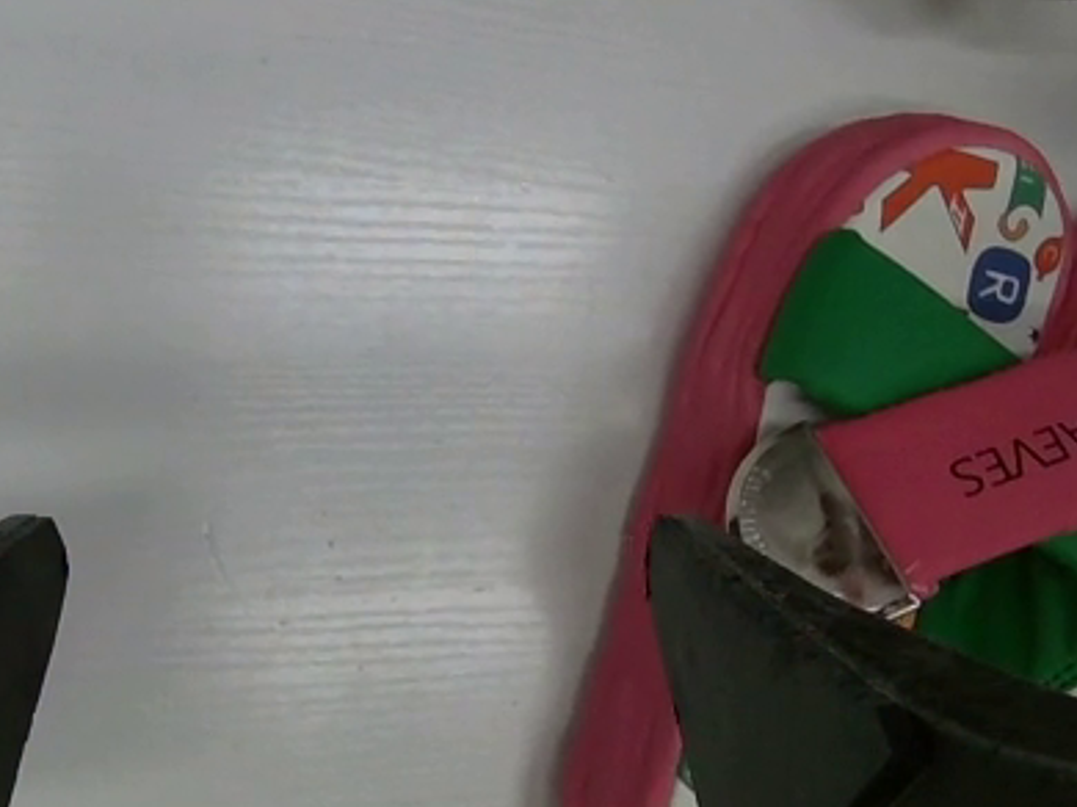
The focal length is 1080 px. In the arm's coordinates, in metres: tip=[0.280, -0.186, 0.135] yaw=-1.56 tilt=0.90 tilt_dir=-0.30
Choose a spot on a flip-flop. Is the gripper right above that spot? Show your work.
Flip-flop: pixel (887, 280)
Where the gripper would land: (189, 465)
Error right in the image ~ 0.171 m
Error up in the image ~ 0.044 m
Image right, in the arm's axes = (cos(yaw), sin(yaw)) = (cos(-1.56), sin(-1.56)) = (0.011, -1.000)
Image up, in the arm's axes = (-sin(yaw), cos(yaw)) = (1.000, 0.011)
Move = error right * image right + error up * image up = 0.171 * (0.011, -1.000) + 0.044 * (1.000, 0.011) = (0.046, -0.171) m
New position = tip + move = (0.280, -0.186) + (0.046, -0.171) = (0.326, -0.357) m
Distance to move = sqrt(0.046**2 + (-0.171)**2) = 0.177 m
Lined up (within 0.02 m)? 0.177 >= 0.02, so no
